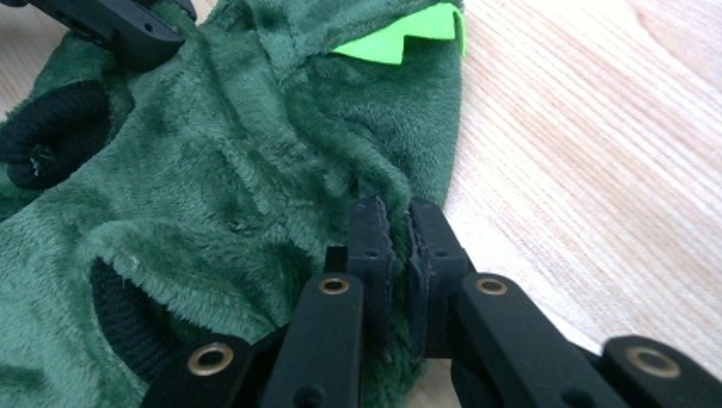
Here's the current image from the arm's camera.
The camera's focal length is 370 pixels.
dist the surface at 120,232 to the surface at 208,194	2.3cm.
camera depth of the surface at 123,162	11.0cm.
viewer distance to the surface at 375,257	7.6cm.
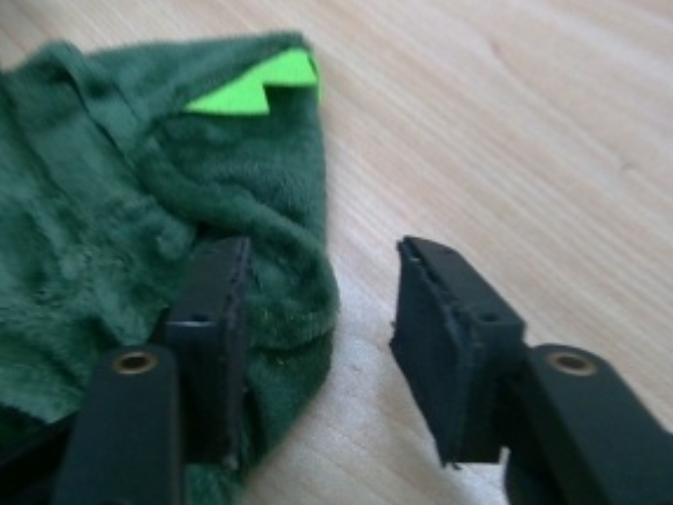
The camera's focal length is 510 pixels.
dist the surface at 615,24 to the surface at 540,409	17.0cm.
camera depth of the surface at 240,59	14.4cm.
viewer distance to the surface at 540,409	6.7cm.
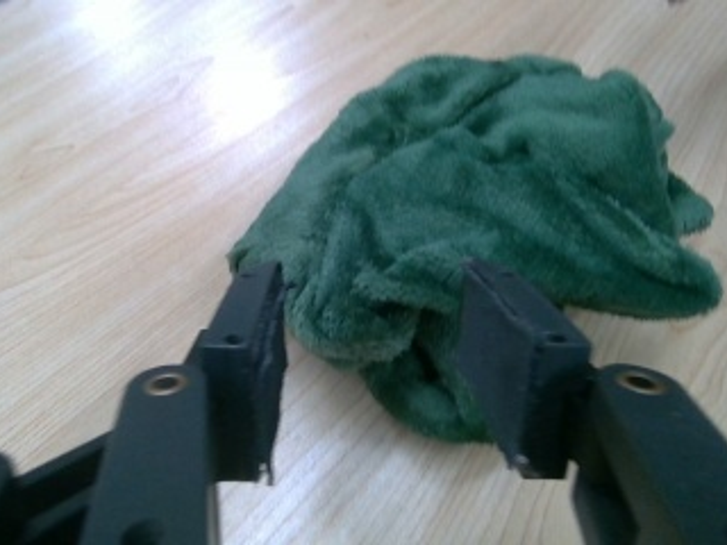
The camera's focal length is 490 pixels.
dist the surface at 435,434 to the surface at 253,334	10.1cm.
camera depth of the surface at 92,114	26.8cm.
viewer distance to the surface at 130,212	22.7cm.
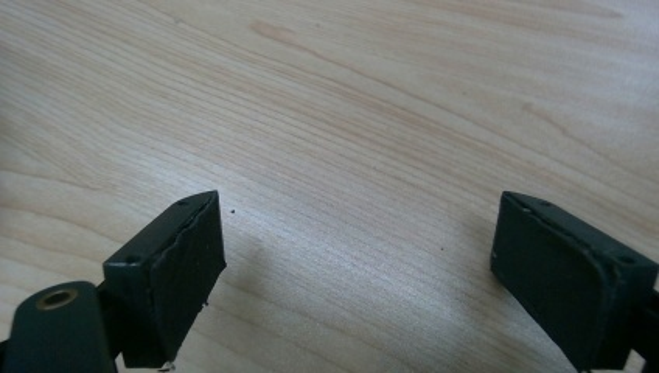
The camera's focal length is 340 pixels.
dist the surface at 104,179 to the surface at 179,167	2.8cm.
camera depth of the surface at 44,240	11.7cm.
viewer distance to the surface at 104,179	12.5cm.
